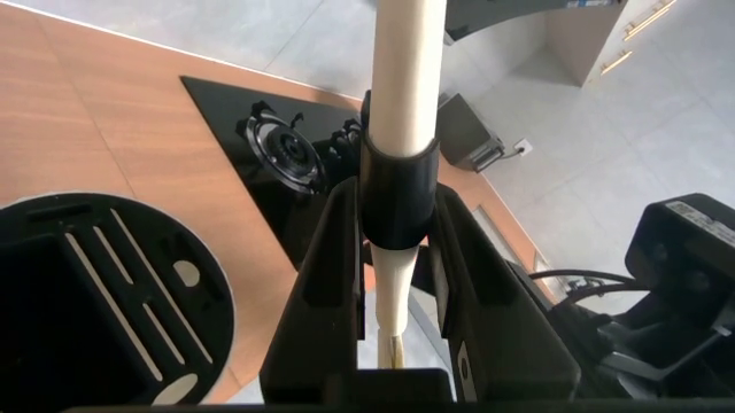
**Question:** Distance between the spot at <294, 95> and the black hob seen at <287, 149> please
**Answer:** 0.248 metres

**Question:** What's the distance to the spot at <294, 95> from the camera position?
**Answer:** 0.977 metres

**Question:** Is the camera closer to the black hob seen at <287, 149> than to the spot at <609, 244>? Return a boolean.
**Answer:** true

